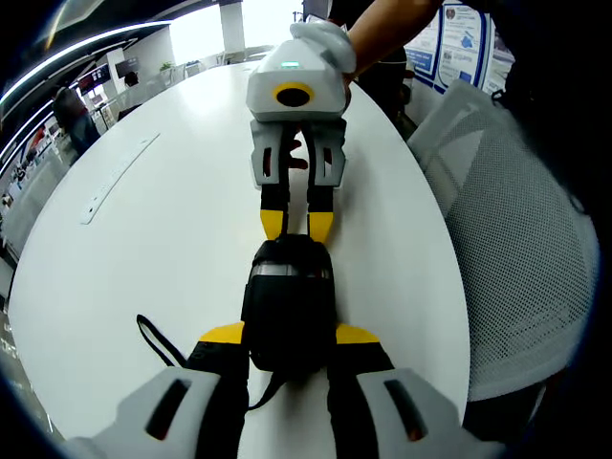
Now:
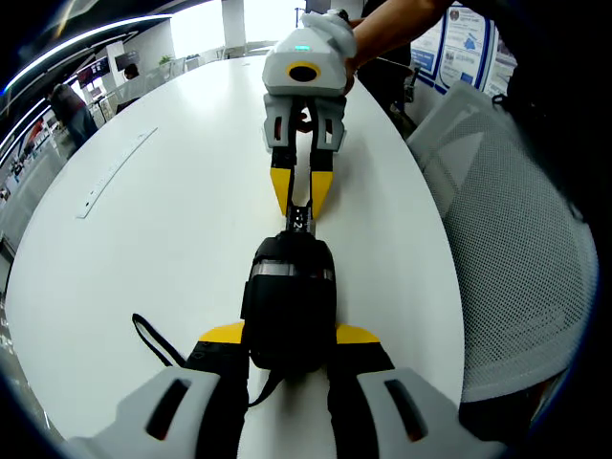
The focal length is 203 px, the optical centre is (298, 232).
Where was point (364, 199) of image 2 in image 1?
[365, 200]
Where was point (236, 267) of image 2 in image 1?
[238, 270]
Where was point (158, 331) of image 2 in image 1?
[161, 332]
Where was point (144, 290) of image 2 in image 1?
[147, 293]
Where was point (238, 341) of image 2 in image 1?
on the gripper
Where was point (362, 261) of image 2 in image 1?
[364, 262]
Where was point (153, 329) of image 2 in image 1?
[157, 330]
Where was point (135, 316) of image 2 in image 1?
[139, 316]
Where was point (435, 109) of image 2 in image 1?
[435, 109]
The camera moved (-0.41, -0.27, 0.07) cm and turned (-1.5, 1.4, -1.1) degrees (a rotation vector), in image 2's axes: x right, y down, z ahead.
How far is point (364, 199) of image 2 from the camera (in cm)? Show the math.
Match in image 1: (365, 200)
Lens distortion: small
With the camera's turn undone = (365, 200) rotated by (1.5, -1.4, 1.1) degrees = (360, 196)
Disparity in x = 360 − 364 = -4 px, too small to triangulate
Depth by eye ≈ 23.5 cm
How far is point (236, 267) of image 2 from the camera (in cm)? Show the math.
Match in image 1: (238, 270)
Lens distortion: small
With the camera's turn undone = (238, 270) rotated by (1.5, -1.4, 1.1) degrees = (232, 264)
Disparity in x = 232 − 236 = -4 px, too small to triangulate
Depth by eye ≈ 18.0 cm
